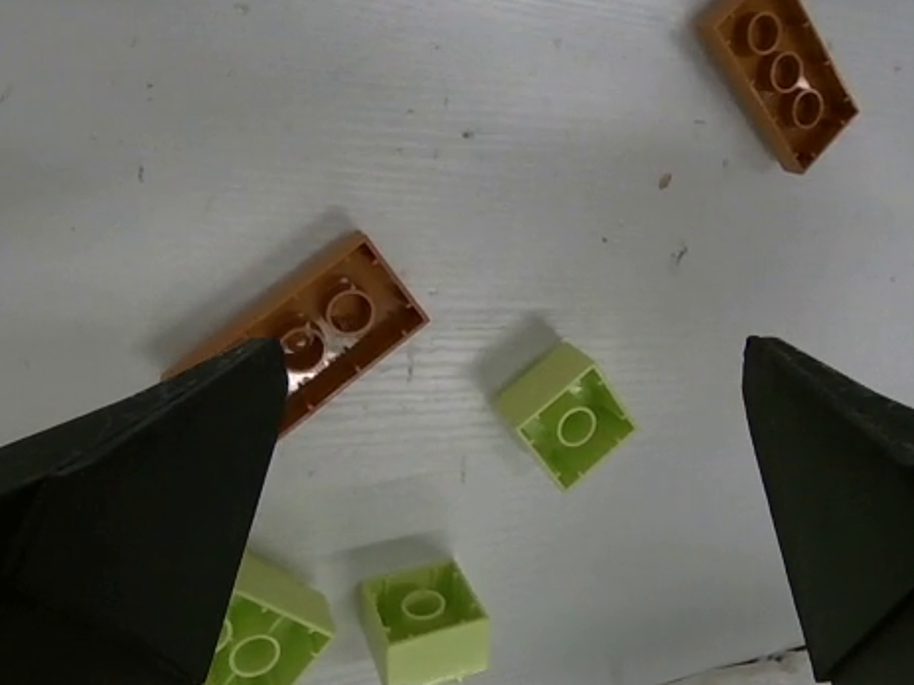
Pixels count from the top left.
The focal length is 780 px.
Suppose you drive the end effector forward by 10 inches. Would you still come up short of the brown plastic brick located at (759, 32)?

no

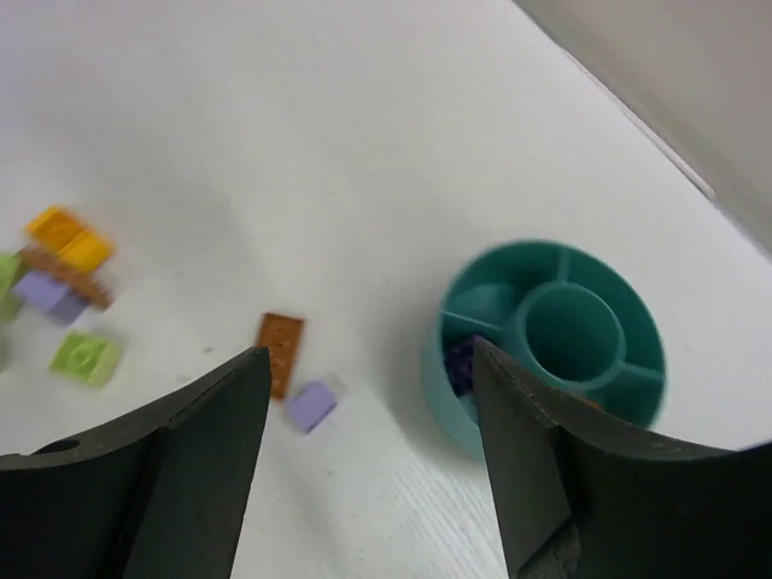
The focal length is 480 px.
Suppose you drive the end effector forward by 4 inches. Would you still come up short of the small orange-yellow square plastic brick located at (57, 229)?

yes

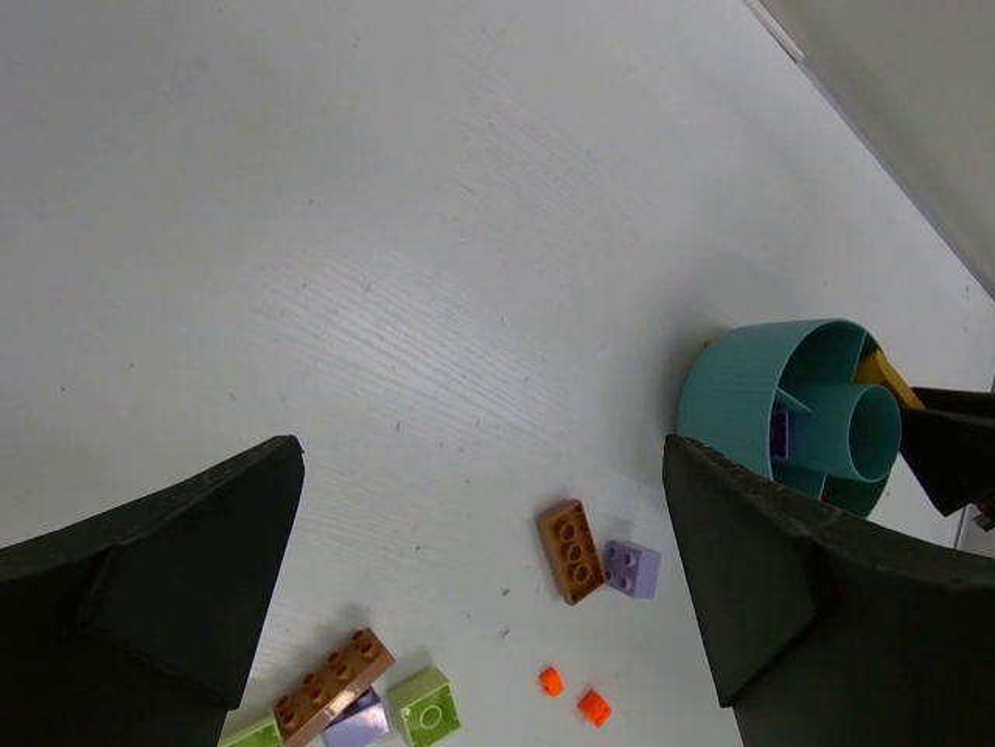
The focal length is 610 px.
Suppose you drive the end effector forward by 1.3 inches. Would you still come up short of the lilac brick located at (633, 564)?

yes

